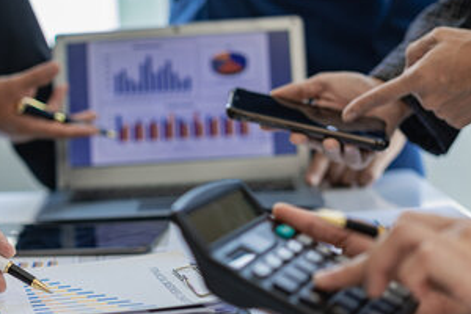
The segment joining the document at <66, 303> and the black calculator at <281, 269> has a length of 0.19 m.
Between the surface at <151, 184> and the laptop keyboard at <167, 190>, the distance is 0.04 m.
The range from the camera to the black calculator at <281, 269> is 0.97 m.
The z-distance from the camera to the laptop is 1.75 m.
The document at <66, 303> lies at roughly 1.08 m from the camera.
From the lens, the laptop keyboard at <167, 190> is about 1.71 m away.
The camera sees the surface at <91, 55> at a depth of 1.77 m.
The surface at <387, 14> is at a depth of 1.88 m.
